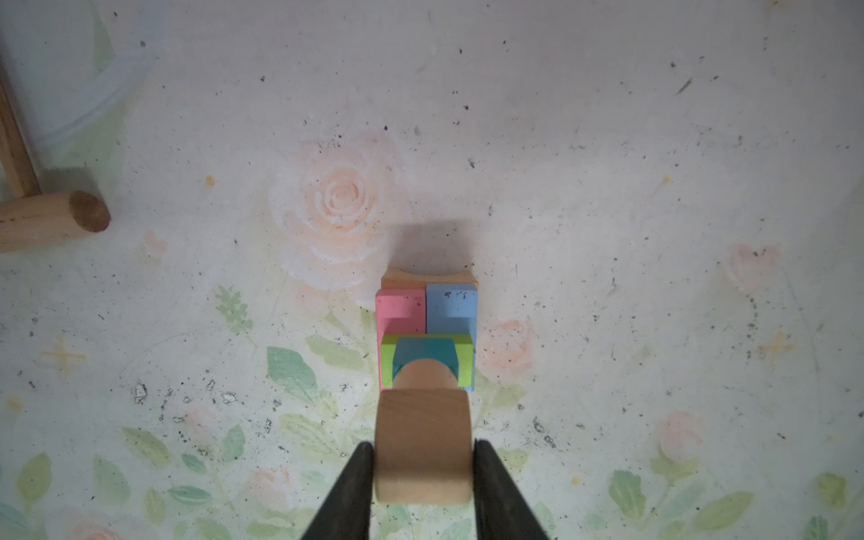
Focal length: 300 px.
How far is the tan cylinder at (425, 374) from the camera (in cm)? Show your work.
True size: about 2.2 cm
Endpoints: (398, 374), (453, 374)
Size in pixels = 453 - 398 = 55 px
Distance from the camera = focal length * true size / size in pixels = 300 * 2.2 / 55 = 12.0 cm
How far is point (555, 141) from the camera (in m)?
0.191
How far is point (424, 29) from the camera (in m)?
0.178
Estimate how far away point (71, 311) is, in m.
0.221
